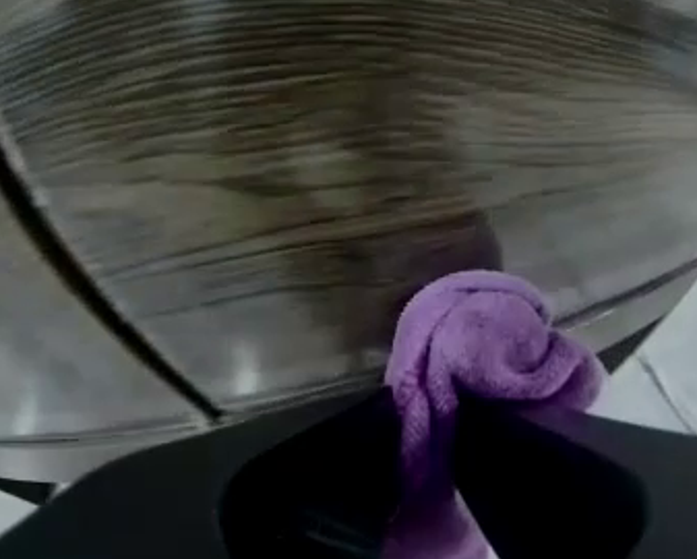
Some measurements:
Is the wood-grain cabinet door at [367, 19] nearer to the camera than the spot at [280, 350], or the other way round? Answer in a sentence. Looking at the spot at [280, 350] and the wood-grain cabinet door at [367, 19], the camera sits closer to the wood-grain cabinet door at [367, 19].
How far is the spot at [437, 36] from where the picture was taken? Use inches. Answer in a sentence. The distance between the lens and the spot at [437, 36] is 2.1 in.
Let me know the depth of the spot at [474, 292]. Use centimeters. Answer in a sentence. The range from the camera to the spot at [474, 292] is 9.9 cm.
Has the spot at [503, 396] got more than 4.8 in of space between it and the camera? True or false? False
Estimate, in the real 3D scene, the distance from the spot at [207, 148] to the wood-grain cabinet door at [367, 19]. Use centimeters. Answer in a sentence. The Euclidean distance from the spot at [207, 148] to the wood-grain cabinet door at [367, 19] measures 4.4 cm.
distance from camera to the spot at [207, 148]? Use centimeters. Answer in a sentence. Looking through the camera, the spot at [207, 148] is about 6.7 cm away.
